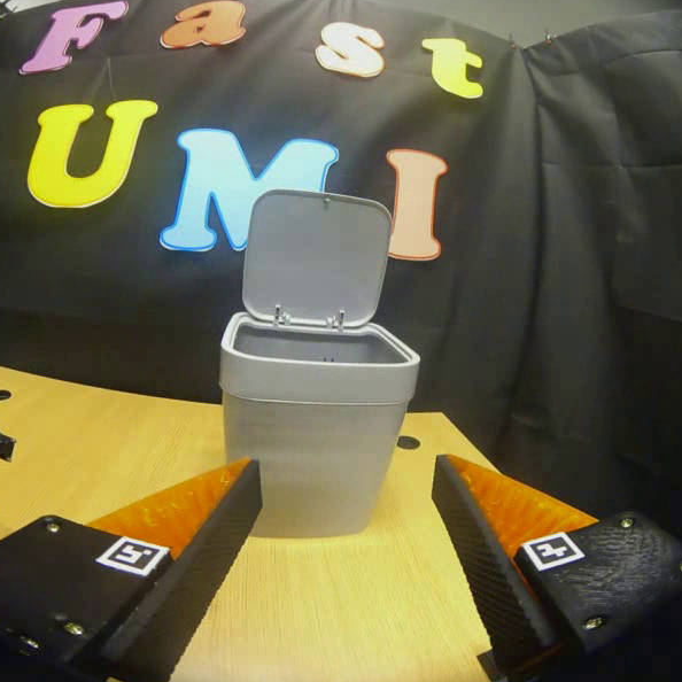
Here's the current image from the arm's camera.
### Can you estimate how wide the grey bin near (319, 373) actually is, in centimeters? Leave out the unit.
19.2

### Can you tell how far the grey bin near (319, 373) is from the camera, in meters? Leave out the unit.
0.325

